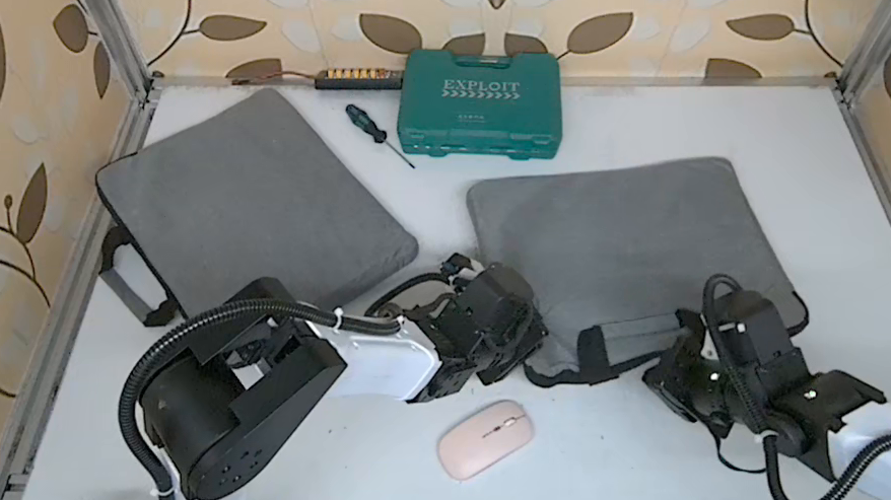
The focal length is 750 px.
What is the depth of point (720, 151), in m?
1.178
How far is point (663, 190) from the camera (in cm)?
107.0
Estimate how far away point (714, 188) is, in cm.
108.2
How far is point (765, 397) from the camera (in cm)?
66.1
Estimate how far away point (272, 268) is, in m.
0.972
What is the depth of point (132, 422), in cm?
48.0
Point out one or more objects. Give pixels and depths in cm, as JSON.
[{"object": "pink computer mouse", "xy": [484, 433], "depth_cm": 85.2}, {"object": "green black screwdriver", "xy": [354, 112], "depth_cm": 117.5}, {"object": "green tool case", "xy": [456, 104], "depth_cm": 115.2}, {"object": "black screwdriver bit holder", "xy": [329, 76], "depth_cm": 122.4}]
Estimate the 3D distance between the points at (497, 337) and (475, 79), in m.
0.511
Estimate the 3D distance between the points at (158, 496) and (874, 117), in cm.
120.1
